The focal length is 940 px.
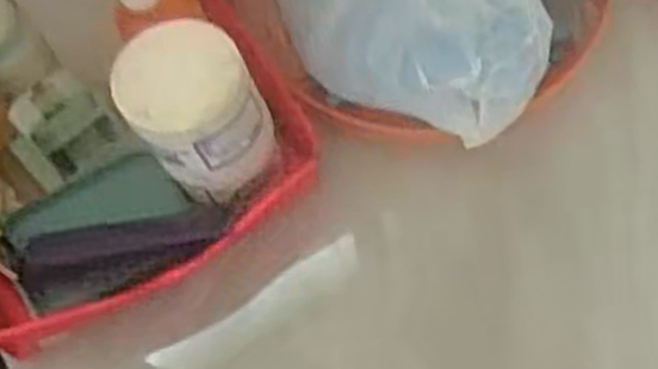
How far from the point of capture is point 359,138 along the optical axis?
68.6 cm

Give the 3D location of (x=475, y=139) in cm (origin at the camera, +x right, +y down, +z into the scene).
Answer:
(10.2, -3.1, 65.2)

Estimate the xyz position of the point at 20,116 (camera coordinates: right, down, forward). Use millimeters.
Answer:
(-196, -45, 651)

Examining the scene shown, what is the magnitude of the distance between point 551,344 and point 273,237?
20.9cm

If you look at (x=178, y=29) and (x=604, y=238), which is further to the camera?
(x=604, y=238)

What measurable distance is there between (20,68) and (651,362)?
1.610 feet

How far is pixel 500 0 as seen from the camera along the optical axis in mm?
623

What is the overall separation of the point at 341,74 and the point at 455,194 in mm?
117

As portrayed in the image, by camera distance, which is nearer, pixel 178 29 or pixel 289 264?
pixel 178 29

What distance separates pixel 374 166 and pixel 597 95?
0.174 metres

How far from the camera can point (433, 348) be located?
66.0cm

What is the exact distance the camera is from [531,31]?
0.629 metres

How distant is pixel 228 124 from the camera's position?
0.605m

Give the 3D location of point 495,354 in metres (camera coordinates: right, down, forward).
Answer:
(0.115, 0.118, 0.651)

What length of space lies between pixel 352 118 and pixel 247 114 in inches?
3.88

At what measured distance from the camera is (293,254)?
0.684 metres

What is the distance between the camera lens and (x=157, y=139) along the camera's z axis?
1.921 ft

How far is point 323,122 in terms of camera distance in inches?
27.20

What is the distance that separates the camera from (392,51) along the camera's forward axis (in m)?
0.624

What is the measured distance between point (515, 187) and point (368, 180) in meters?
0.105
